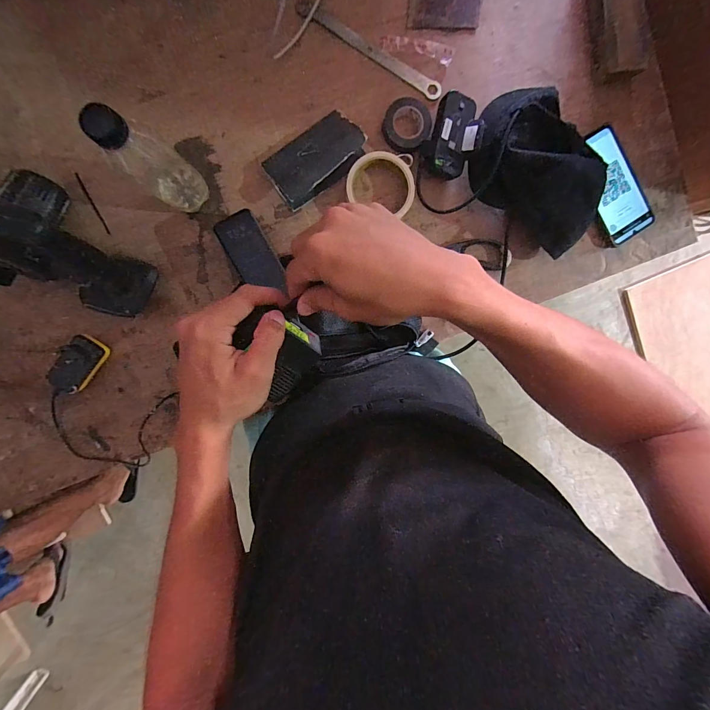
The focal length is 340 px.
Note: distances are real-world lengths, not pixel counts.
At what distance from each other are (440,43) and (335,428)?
534 mm

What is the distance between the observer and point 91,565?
1.478 m

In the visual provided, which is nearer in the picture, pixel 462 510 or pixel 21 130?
pixel 462 510

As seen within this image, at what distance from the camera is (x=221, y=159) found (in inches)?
17.99

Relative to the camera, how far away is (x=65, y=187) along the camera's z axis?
441 millimetres

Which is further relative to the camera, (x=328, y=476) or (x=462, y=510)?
(x=328, y=476)

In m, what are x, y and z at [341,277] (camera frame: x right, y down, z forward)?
(-0.008, -0.053, 0.229)

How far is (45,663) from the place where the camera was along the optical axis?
148.8 cm

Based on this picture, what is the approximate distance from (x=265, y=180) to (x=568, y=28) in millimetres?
491

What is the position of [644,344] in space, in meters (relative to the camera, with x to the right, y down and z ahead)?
(1.292, -0.048, 1.469)

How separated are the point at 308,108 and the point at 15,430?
605mm

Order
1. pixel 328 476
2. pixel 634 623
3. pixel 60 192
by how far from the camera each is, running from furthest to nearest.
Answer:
pixel 60 192 → pixel 328 476 → pixel 634 623

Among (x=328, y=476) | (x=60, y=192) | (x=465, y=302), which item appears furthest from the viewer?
(x=60, y=192)

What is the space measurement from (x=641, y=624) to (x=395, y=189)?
1.585ft

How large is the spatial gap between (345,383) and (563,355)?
0.223 meters

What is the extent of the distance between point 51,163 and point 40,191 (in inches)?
2.65

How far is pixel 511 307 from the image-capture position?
0.781ft

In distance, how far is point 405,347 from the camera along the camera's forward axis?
47.7 cm

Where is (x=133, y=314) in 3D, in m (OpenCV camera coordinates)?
(-0.297, -0.055, 0.467)

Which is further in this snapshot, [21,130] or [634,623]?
[21,130]

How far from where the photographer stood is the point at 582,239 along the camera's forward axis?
0.509 m

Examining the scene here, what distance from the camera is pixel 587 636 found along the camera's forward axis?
146 millimetres

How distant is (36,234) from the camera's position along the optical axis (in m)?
0.399
